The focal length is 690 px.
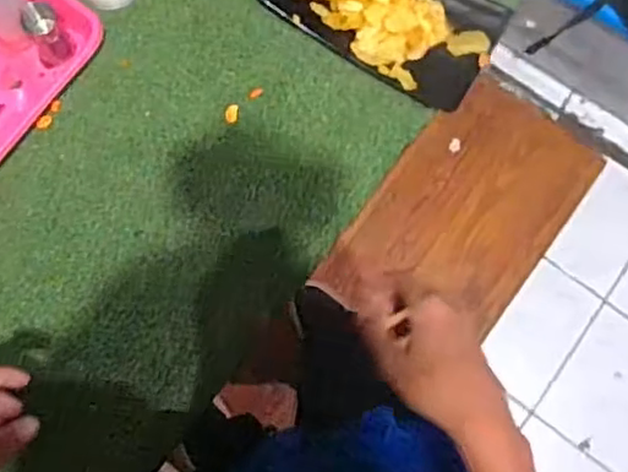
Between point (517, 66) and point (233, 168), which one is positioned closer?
point (233, 168)

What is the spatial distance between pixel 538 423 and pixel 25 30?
1.484 meters

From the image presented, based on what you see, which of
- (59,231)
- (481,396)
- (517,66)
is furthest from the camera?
(517,66)

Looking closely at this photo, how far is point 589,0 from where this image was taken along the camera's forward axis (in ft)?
4.434

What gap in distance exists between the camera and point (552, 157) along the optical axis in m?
1.455

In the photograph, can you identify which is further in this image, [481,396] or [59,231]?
[59,231]

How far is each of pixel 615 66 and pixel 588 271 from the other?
0.493 meters

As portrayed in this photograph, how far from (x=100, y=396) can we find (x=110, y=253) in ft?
0.409

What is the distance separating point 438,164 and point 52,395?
40.80 inches

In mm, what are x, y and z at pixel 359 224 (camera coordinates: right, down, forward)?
(86, -26, 1437)

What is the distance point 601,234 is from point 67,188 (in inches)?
57.49

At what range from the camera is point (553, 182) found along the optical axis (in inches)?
57.34

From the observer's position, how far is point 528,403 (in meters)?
1.718

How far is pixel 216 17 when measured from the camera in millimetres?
655

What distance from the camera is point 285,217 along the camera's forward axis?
64.5cm

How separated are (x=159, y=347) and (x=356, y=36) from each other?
0.342m

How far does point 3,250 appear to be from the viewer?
2.007 feet

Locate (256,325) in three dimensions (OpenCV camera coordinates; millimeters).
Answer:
(-54, 79, 636)

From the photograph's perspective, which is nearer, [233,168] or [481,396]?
[481,396]

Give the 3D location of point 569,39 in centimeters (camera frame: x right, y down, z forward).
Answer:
(61.6, -48.5, 175.2)

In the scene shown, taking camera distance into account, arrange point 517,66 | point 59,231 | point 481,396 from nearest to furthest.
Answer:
1. point 481,396
2. point 59,231
3. point 517,66

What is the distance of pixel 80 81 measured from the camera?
62.9 centimetres

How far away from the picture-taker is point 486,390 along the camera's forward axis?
0.460 metres
